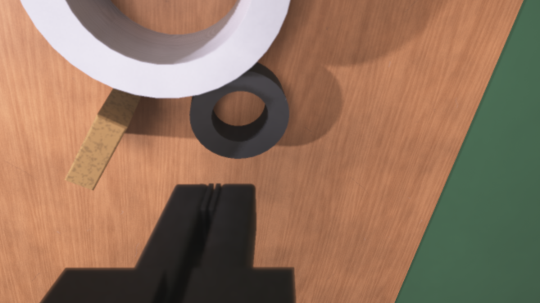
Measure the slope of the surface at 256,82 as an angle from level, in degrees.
0
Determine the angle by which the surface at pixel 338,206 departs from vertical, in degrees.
90
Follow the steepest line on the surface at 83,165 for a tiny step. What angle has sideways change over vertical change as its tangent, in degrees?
90
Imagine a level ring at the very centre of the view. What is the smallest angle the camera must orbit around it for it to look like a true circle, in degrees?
33
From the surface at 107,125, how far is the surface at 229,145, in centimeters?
7.4
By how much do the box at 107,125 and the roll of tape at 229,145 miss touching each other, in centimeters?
2.6
